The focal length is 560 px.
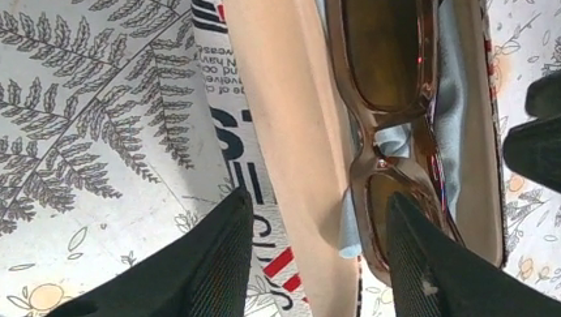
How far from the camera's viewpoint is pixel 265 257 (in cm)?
16.9

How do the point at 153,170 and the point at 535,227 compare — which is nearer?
the point at 153,170

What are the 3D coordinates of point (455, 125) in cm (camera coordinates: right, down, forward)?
(5.6, -1.0, 17.5)

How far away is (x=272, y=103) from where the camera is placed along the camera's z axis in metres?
0.16

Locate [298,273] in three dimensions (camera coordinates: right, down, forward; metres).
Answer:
(0.006, 0.034, 0.170)

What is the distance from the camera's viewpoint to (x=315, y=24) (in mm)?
174

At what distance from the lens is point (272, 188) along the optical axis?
156 mm

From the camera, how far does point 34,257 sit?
0.18 m

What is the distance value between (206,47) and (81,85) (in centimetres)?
5.2

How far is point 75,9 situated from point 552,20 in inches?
8.25

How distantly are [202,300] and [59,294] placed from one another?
0.12 metres

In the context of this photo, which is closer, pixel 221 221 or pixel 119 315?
pixel 119 315

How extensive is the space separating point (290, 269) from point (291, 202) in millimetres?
21

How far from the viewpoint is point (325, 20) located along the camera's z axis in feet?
0.57

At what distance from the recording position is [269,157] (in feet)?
0.51

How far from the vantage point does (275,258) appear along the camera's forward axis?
16.9 cm

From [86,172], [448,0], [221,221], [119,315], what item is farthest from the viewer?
[86,172]

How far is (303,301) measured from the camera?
0.18 meters

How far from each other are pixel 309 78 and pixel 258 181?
0.04 m

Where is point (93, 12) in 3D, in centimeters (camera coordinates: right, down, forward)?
(-5.4, -4.3, 16.6)

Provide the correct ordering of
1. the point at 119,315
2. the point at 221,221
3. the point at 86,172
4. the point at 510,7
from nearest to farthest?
the point at 119,315 < the point at 221,221 < the point at 86,172 < the point at 510,7

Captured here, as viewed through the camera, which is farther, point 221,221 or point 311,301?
point 311,301
